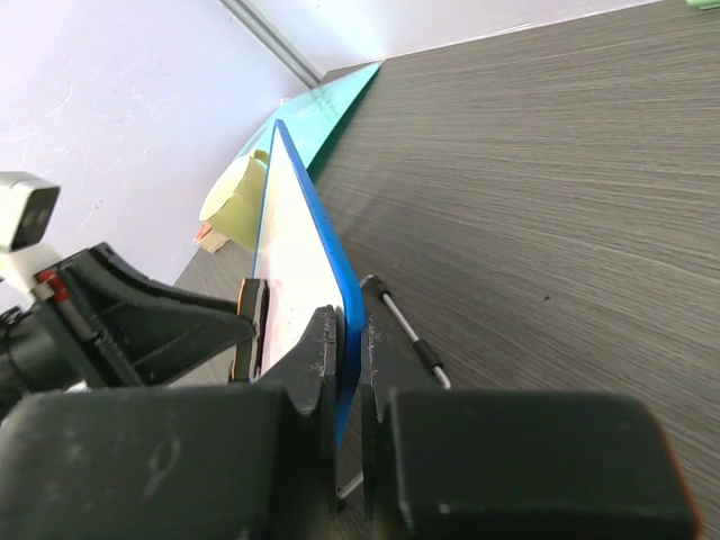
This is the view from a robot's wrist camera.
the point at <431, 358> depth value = 29 centimetres
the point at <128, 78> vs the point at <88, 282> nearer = the point at <88, 282>
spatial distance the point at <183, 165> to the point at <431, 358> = 68 centimetres
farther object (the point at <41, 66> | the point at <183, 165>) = the point at <183, 165>
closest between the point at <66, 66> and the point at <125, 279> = the point at <125, 279>
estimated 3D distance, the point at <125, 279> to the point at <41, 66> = 58 centimetres
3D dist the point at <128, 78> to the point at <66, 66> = 9 centimetres
